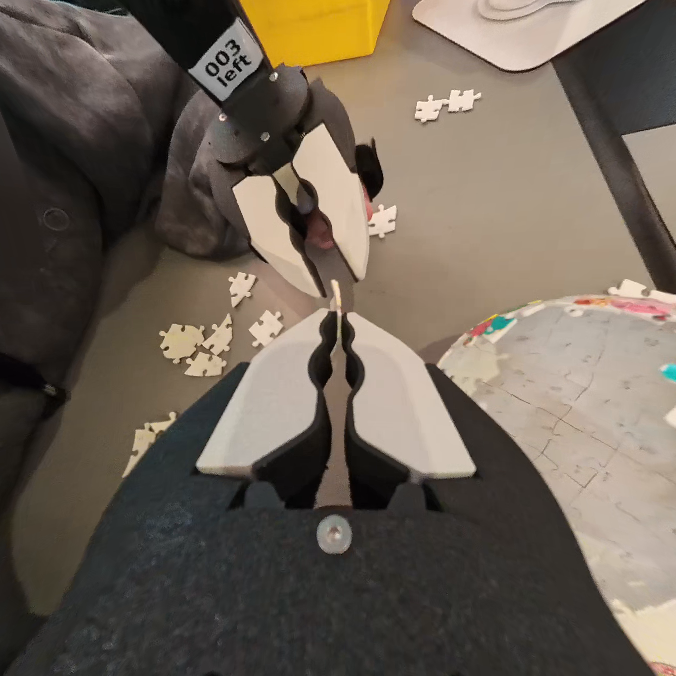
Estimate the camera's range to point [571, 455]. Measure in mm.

roughly 101 millimetres

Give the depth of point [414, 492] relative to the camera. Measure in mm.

roughly 59 millimetres

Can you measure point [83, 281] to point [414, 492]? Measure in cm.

roughly 41.1 centimetres

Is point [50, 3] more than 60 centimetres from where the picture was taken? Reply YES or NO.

NO

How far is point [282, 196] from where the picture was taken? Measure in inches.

roughly 6.7 inches

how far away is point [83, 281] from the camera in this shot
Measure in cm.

roughly 32.0 centimetres

